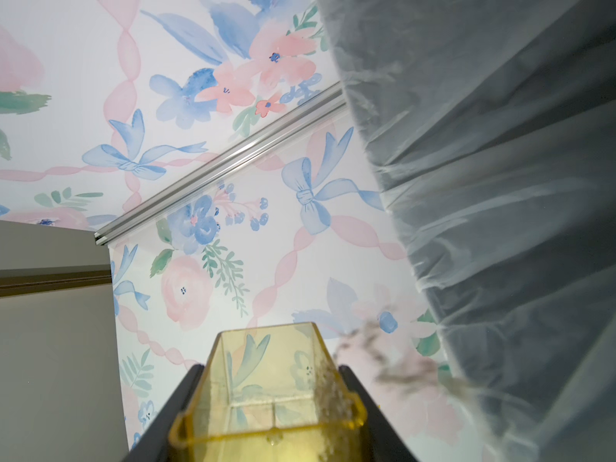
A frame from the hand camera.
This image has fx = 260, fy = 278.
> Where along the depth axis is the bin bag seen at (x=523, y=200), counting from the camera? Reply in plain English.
Depth: 14.1cm.
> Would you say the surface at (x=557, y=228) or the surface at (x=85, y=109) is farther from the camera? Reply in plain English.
The surface at (x=85, y=109) is farther.
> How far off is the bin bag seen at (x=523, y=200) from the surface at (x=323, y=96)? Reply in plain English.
Somewhere around 39.2cm.
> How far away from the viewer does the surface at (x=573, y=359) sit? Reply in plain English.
About 11.8cm from the camera.
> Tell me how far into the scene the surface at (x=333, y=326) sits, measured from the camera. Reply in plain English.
About 45.3cm from the camera.
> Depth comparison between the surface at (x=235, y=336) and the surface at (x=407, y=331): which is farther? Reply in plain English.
The surface at (x=407, y=331) is deeper.
